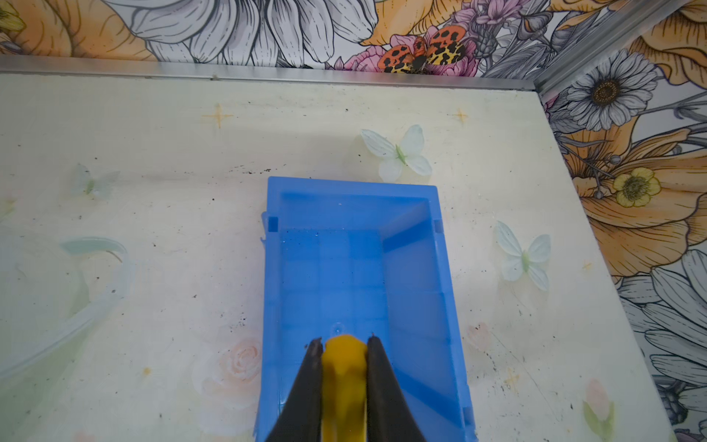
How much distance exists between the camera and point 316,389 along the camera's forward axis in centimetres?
6.6

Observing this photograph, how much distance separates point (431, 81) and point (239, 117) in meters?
0.338

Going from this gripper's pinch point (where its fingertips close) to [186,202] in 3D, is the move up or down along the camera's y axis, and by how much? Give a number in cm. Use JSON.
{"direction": "up", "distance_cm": 6.3}

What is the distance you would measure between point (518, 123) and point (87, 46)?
65.7 centimetres

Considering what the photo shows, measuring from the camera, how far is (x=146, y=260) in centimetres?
25.6

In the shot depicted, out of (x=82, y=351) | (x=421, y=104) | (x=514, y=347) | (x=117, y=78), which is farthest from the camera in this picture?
(x=421, y=104)

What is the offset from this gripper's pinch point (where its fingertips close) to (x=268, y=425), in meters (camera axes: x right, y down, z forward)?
(-0.047, 0.070, 0.057)

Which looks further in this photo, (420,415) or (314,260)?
(314,260)

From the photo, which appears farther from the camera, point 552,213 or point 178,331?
point 552,213

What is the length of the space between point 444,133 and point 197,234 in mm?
381

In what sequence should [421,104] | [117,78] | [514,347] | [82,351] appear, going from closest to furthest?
1. [82,351]
2. [117,78]
3. [514,347]
4. [421,104]

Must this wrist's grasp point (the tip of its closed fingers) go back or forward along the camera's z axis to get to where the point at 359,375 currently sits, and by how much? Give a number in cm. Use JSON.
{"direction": "back", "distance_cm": 2.0}

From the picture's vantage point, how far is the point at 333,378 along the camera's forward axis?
0.073 m

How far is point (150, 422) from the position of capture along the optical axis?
0.732 feet

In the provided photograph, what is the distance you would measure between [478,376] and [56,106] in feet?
1.888

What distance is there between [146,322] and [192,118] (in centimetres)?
22.2

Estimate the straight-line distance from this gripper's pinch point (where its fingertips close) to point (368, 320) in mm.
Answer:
211

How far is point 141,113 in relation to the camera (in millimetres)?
295

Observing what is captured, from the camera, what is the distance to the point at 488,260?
0.361m

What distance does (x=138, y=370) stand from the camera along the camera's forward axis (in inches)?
9.09

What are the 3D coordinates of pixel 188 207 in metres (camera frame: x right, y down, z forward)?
(-0.178, -0.007, 0.280)

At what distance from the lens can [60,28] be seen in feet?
0.919

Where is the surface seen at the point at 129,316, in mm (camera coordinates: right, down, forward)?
(-210, 93, 240)

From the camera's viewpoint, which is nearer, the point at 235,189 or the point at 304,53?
the point at 235,189

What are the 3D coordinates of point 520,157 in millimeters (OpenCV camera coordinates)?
(307, -94, 436)

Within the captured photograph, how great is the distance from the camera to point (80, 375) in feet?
0.722

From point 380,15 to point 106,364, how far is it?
47.7 cm
